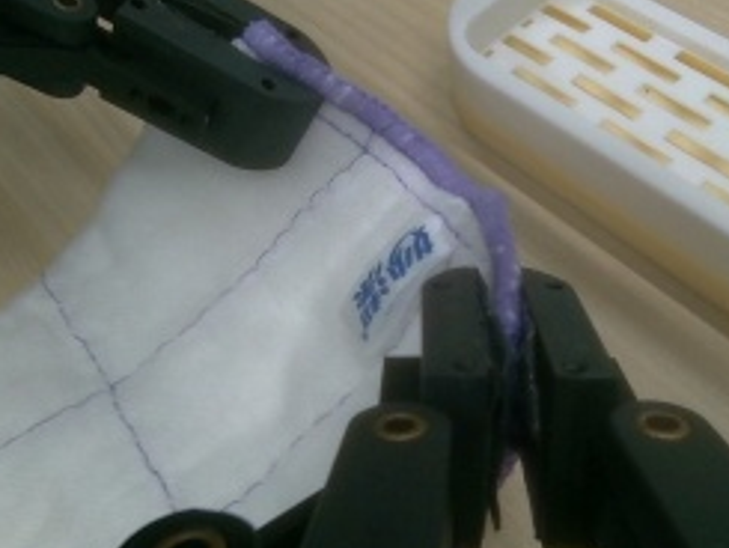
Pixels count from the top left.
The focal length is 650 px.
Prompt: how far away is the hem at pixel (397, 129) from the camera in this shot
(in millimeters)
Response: The hem at pixel (397, 129) is at a depth of 114 mm.

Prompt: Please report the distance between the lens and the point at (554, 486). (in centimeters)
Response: The point at (554, 486) is at a depth of 7.4 cm.

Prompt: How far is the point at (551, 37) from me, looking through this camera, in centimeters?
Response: The point at (551, 37) is at a depth of 18.8 cm.

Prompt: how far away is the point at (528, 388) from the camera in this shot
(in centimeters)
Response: The point at (528, 388) has a depth from the camera of 8.2 cm.

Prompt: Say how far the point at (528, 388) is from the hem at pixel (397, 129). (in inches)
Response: The hem at pixel (397, 129) lies at a distance from the point at (528, 388) of about 2.1 in.

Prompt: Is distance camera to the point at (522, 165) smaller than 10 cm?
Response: no

